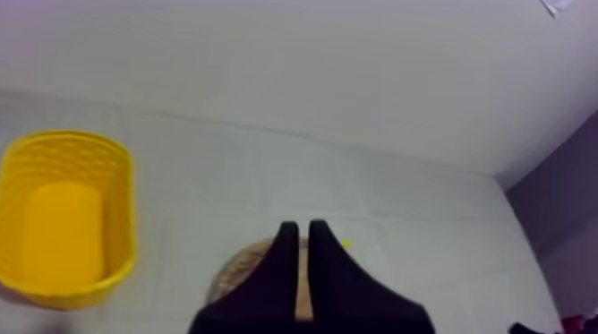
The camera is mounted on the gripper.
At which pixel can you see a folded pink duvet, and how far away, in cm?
no folded pink duvet in view
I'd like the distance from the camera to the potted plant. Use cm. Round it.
not in view
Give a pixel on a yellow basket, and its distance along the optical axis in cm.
x=64, y=136, 40 centimetres
